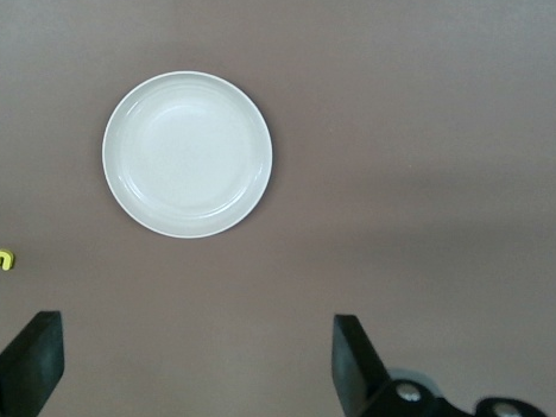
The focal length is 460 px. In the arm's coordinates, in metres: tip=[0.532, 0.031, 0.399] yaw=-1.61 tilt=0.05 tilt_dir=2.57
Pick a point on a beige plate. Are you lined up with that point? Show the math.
Beige plate: at (188, 153)
Spot straight below the gripper: (227, 156)
Offset right in the image ≈ -0.047 m
Offset up in the image ≈ 0.003 m
Image right, in the arm's axes = (cos(yaw), sin(yaw)) = (cos(-1.61), sin(-1.61)) = (-0.039, -0.999)
Image up, in the arm's axes = (-sin(yaw), cos(yaw)) = (0.999, -0.039)
Move = offset right × image right + offset up × image up = -0.047 × (-0.039, -0.999) + 0.003 × (0.999, -0.039) = (0.005, 0.047) m
New position = tip + move = (0.532, 0.031) + (0.005, 0.047) = (0.537, 0.078) m
Distance to move = √(0.005² + 0.047²) = 0.047 m
Lined up (within 0.02 m)? 0.047 ≥ 0.02, so no
